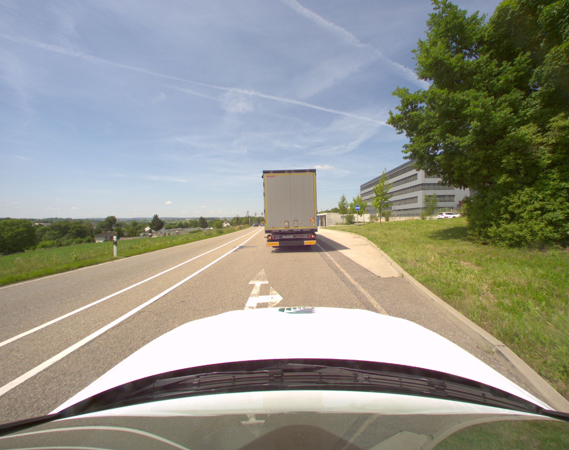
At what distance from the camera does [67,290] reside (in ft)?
19.3

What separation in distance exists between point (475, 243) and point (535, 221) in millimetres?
2057

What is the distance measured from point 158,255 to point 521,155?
16.3m

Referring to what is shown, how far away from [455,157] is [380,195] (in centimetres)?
1708

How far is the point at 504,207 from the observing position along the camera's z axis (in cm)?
785

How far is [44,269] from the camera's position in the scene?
28.9ft

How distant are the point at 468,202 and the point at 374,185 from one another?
51.1 ft

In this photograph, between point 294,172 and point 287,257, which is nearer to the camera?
point 287,257

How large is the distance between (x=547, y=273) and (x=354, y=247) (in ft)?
25.7

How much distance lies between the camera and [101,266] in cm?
972

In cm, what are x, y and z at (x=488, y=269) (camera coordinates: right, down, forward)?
(493, 107, 523)

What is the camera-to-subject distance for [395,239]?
12287 mm

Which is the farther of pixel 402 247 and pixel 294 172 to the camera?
pixel 294 172

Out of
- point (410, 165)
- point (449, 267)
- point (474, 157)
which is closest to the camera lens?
point (449, 267)

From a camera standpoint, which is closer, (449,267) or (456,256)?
(449,267)

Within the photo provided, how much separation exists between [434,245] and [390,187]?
55.8 feet

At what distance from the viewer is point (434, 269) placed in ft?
19.0

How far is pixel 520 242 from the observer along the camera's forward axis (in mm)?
7375

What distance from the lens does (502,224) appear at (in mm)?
7714

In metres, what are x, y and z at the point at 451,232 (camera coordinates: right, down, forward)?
(9.59, 0.45, 12.49)

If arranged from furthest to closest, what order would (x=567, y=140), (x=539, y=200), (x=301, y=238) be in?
(x=301, y=238), (x=539, y=200), (x=567, y=140)

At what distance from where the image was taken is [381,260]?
26.7ft

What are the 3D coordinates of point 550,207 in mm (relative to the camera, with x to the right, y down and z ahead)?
(8503, -539, 6820)
